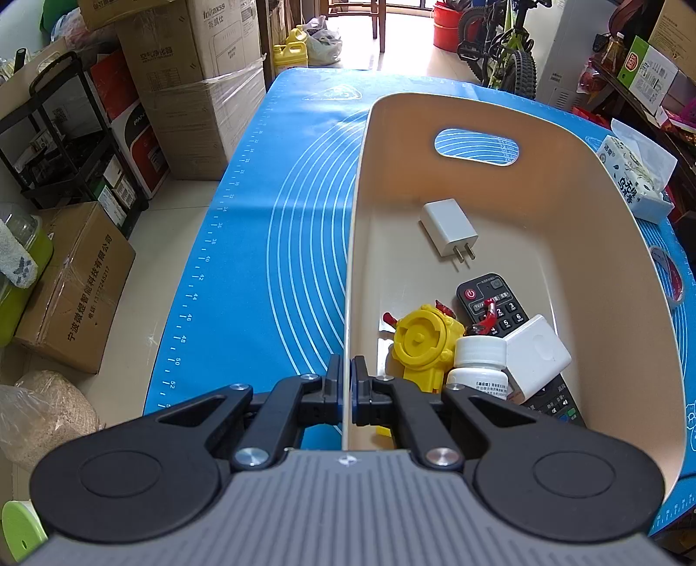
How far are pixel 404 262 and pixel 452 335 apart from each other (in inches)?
4.06

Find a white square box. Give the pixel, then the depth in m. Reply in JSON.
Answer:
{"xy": [537, 354], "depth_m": 0.187}

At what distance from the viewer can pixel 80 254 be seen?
0.575m

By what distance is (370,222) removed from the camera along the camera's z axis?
279 mm

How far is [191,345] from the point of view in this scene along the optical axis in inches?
9.40

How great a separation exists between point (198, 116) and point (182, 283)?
2.363 feet

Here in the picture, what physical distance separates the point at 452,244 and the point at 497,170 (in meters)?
0.088

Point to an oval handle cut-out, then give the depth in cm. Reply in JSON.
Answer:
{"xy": [477, 147], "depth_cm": 37.3}

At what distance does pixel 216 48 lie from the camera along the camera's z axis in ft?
2.046

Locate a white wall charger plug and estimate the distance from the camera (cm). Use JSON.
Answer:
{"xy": [448, 233], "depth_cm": 26.8}

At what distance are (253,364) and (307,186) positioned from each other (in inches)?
7.48

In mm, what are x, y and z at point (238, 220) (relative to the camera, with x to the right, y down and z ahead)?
(-110, -63, 303)

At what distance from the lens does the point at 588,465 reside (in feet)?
0.151

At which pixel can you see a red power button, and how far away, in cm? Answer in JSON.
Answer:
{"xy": [470, 294], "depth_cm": 24.5}

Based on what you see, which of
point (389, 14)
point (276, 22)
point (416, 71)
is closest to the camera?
point (276, 22)

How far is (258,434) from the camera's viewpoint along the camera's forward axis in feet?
0.216

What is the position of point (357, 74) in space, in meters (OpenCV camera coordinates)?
(0.013, -0.351, 0.465)

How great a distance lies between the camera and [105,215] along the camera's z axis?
2.151 feet

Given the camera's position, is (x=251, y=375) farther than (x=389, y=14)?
No

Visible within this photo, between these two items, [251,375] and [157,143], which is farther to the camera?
[157,143]

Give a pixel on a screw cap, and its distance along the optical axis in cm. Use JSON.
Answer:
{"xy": [481, 361], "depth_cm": 17.1}

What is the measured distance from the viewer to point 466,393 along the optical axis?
8.2 cm
